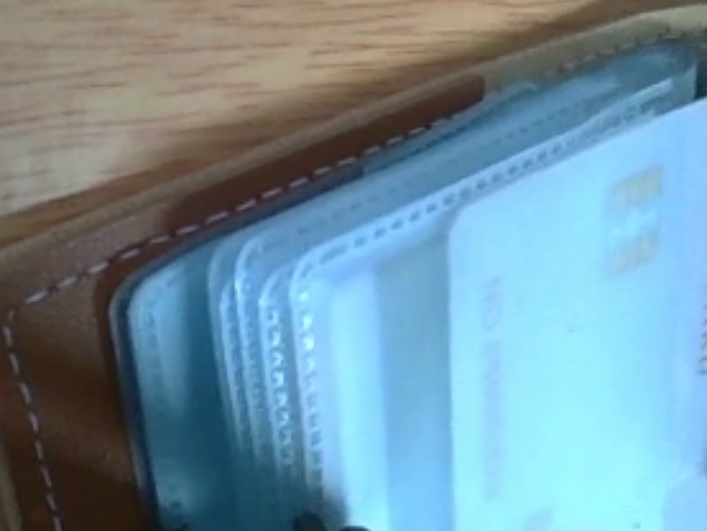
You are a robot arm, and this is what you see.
The distance between the lens and the surface at (626,236) is 11 centimetres.
From the camera's viewpoint, the closer of the surface at (6,445) and the surface at (445,75) is the surface at (6,445).
Measured from the camera, the surface at (182,381) is 8 centimetres away.
In this image, the depth of the surface at (210,264) is roughly 8 centimetres.
The estimated depth of the surface at (330,402) from the camera is 9 centimetres.
The surface at (312,294) has a depth from the camera of 8 centimetres.
